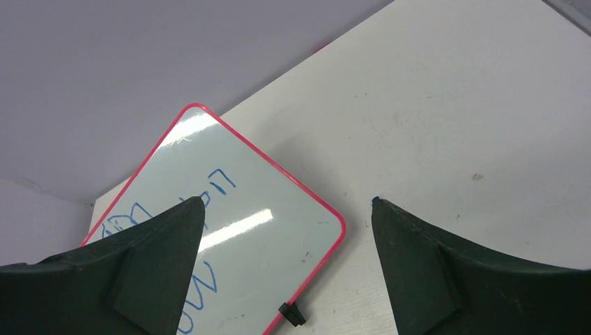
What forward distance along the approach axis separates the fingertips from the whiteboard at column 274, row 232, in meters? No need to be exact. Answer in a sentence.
The along-axis distance from the fingertips to the whiteboard at column 274, row 232 works out to 0.11m.
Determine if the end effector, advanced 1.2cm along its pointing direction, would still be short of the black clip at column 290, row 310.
yep
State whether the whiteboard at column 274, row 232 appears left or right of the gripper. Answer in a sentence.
For alignment with the whiteboard at column 274, row 232, the direction of travel is left.
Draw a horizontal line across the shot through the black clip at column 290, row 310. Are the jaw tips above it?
Yep.
